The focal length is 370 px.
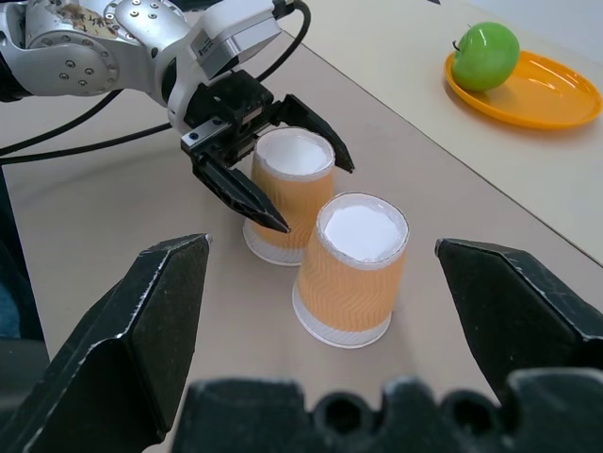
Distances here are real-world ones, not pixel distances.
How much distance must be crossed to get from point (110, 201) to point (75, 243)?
0.152 ft

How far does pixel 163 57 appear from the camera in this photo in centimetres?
25.2

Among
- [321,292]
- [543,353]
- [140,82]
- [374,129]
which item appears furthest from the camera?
[374,129]

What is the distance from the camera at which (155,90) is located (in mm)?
273

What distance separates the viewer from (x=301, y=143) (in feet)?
0.823

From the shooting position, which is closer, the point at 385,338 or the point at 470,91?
the point at 385,338

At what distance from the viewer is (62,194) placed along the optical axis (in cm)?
30.9

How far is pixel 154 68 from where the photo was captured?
25.7 centimetres

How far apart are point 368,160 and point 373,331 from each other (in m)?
0.188

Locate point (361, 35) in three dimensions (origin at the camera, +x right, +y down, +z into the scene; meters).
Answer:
(0.097, -0.297, 0.587)

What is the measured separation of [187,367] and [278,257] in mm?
205

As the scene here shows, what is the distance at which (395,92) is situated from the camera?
1.563 ft

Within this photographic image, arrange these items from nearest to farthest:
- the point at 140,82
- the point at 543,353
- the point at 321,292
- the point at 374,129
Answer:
the point at 543,353 → the point at 321,292 → the point at 140,82 → the point at 374,129

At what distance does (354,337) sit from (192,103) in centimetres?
19.1

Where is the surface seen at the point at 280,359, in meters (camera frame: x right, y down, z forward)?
(-0.012, 0.086, 0.239)

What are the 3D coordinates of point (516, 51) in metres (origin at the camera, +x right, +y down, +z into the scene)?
(0.254, -0.202, 0.437)

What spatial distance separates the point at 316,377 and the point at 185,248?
0.583 feet

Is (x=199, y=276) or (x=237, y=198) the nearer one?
(x=199, y=276)

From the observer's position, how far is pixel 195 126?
0.852ft

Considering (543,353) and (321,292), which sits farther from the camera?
(321,292)

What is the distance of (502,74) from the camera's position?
0.444 meters

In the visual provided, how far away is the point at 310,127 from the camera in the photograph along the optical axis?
0.294 metres

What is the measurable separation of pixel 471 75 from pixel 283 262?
13.63 inches
